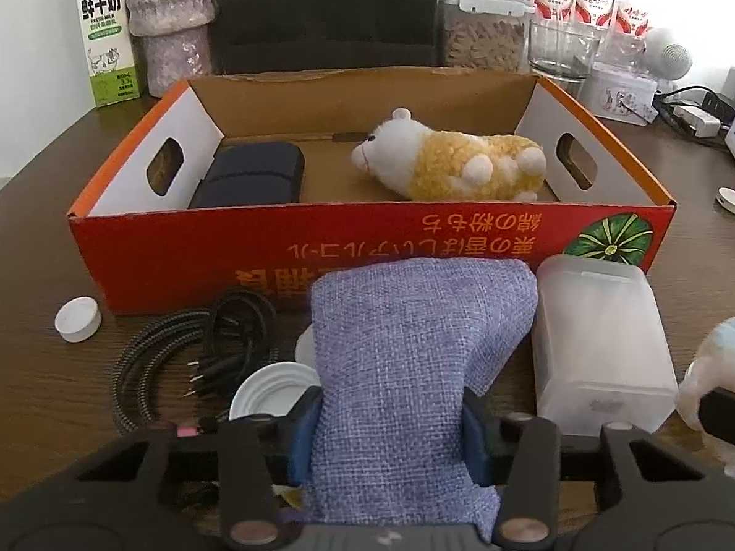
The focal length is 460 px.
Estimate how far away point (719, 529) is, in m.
0.049
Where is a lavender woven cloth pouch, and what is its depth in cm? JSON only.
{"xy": [413, 345], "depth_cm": 14.7}
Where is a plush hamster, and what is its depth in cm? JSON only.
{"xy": [450, 166], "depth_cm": 27.4}
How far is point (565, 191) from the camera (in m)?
0.336
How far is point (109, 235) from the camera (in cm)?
19.9
